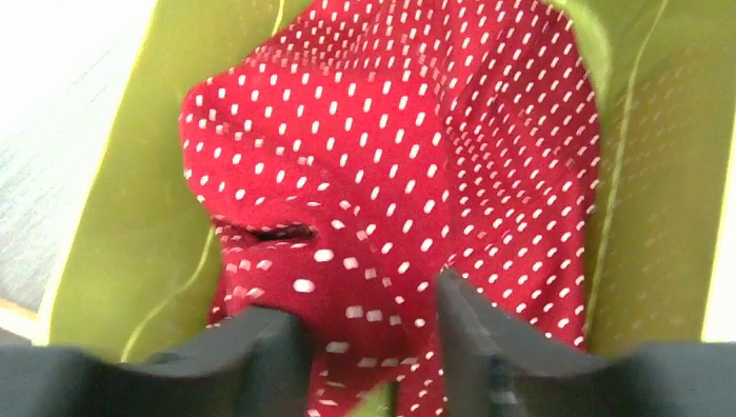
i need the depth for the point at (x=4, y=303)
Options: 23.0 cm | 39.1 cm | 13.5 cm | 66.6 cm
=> 39.1 cm
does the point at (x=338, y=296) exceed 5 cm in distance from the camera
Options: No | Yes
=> Yes
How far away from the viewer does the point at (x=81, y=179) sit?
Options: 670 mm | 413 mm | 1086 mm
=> 413 mm
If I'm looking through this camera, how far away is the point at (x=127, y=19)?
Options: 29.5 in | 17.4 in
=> 17.4 in
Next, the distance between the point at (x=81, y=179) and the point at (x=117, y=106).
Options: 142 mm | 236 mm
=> 236 mm
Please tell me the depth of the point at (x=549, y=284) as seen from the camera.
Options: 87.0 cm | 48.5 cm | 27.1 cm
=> 27.1 cm
